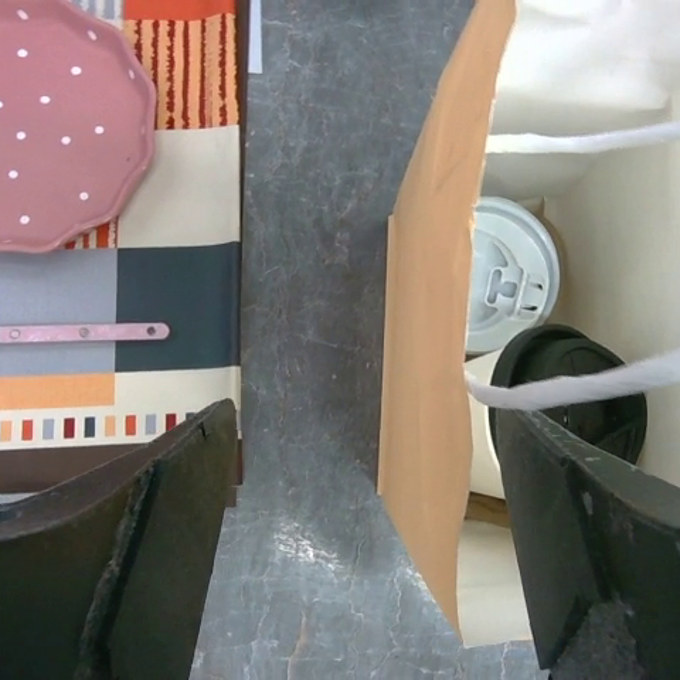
To reach the white lid at column 513, row 251, the hand has to go right.
The axial distance from the jaws to the white lid at column 513, row 251 is 14 cm.
